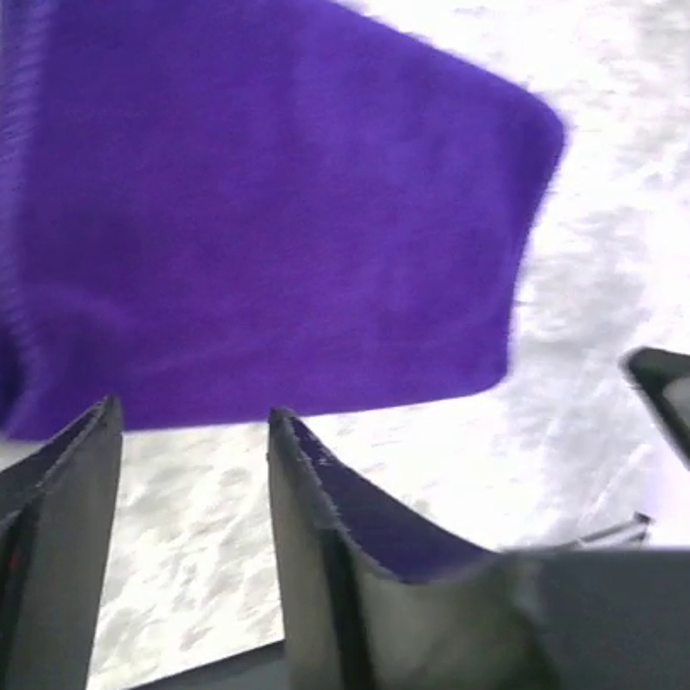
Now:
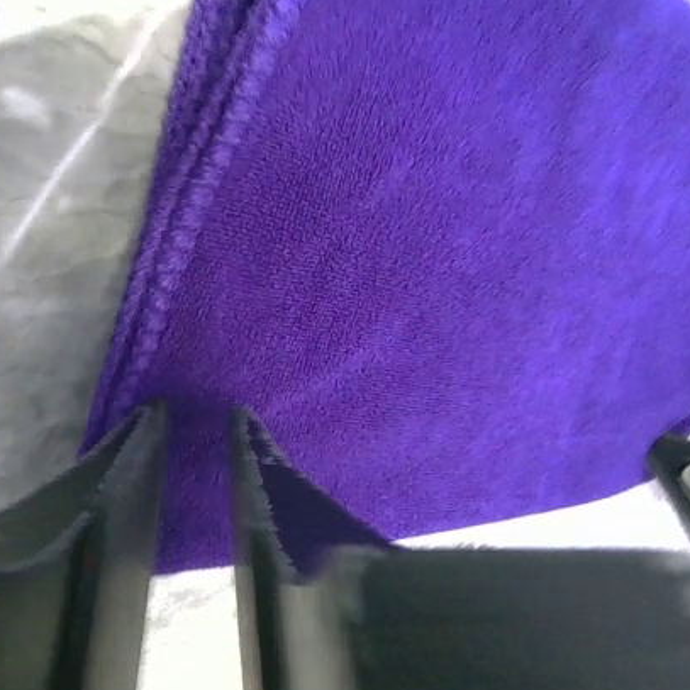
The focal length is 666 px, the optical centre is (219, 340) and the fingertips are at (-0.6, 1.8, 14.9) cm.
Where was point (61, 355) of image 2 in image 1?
out of view
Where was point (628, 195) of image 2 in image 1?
[357, 150]
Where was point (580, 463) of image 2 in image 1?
[392, 365]
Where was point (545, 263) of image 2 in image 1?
[303, 207]
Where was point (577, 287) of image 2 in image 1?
[339, 224]
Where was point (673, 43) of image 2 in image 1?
[349, 37]
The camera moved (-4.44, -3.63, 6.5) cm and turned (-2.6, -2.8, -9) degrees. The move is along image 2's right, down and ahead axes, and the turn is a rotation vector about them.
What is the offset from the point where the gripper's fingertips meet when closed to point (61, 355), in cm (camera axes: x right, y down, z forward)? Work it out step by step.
In image 1: out of view, so can't triangulate
Depth by eye ≈ 13.9 cm
Right of the camera = (x − centre x) × depth ÷ focal length = (61 − 219) × 13.9 ÷ 666 = -3.3 cm
Down from the camera = (y − centre y) × depth ÷ focal length = (355 − 340) × 13.9 ÷ 666 = 0.3 cm
Offset = (right, down, depth) − fingertips = (-3.3, 0.3, 13.9) − (-0.6, 1.8, 14.9) = (-2.7, -1.5, -1.0) cm
Between the fingers? maybe
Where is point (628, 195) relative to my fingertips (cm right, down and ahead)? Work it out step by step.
In image 1: (357, 150)
Lens distortion: small
Without the rotation = (357, 150) rotated by (2.6, 2.8, 9) degrees = (425, 142)
Parallax in x = 425 − 628 = -203 px
Pixels from centre = 425 − 219 = 206 px
Depth = (focal length × move right − pixels from centre × move ahead) ÷ parallax = (666 × (-4.44) − 206 × 6.5) ÷ (-203) = (-2957.04 − 1339) ÷ (-203) = -4296.04 ÷ (-203) = 21.2 cm
Right of the camera ≈ 13.2 cm
Down from the camera ≈ -4.7 cm
Offset = (right, down, depth) − fingertips = (13.2, -4.7, 21.2) − (-0.6, 1.8, 14.9) = (13.8, -6.5, 6.3) cm
Between the fingers? no
